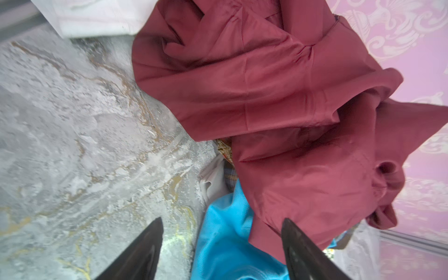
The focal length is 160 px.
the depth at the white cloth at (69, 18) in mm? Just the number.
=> 145
